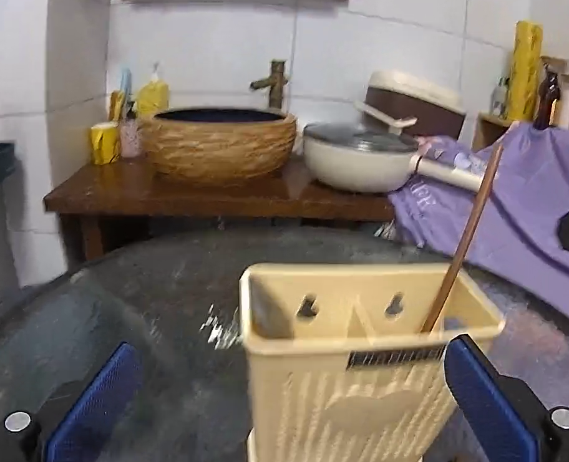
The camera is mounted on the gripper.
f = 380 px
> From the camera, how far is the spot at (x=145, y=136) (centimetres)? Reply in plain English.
From the viewpoint of this photo, the spot at (x=145, y=136) is 83.8 centimetres away.
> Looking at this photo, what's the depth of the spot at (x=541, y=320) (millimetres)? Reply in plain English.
The depth of the spot at (x=541, y=320) is 446 millimetres.
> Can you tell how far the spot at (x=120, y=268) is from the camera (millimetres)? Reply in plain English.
The z-distance from the camera to the spot at (x=120, y=268) is 508 millimetres.
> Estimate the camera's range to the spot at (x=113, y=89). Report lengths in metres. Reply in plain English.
The estimated depth of the spot at (x=113, y=89) from the camera is 1.089 metres.
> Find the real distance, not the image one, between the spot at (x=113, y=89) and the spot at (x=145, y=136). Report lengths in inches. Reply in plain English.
Going straight from the spot at (x=113, y=89) to the spot at (x=145, y=136) covers 16.3 inches.
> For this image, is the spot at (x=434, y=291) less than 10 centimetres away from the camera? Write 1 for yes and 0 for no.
0
